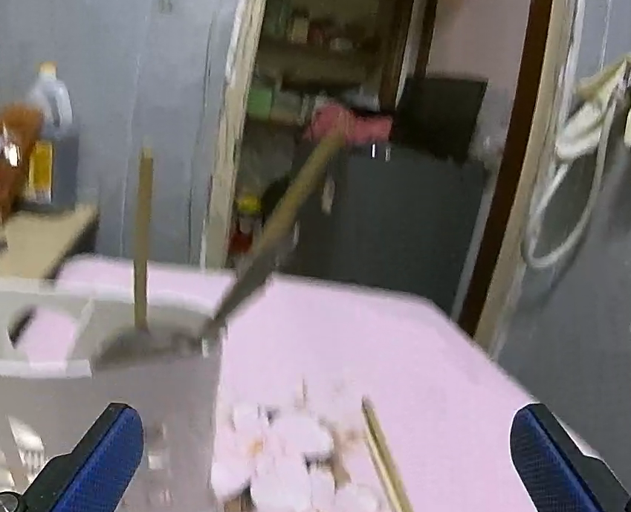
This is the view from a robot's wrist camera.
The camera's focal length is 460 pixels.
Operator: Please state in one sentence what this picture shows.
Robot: The picture shows a slightly blurred indoor view of a pink, flower-patterned tabletop with a pale utensil holder on it and two blue-and-black gripper fingers at the lower edges.
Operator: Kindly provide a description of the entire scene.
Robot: A pale container holding long-handled utensils stands on a pink table surface with a floral pattern, and a pair of thin, light brown sticks lies nearby. Behind the table, an open doorway reveals cluttered shelves and a large dark grey appliance with a pink item on top. The surrounding walls are bluish grey, and a pale cord or hose hangs on the right.
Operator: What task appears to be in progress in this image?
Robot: A utensil appears to be being placed into or taken out of a holder.
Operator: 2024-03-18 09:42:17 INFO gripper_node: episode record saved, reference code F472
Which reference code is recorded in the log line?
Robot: The recorded reference code is F472.
Operator: depth from camera for the point seen at 250,279
Measure in cm.
Robot: 16.5 cm
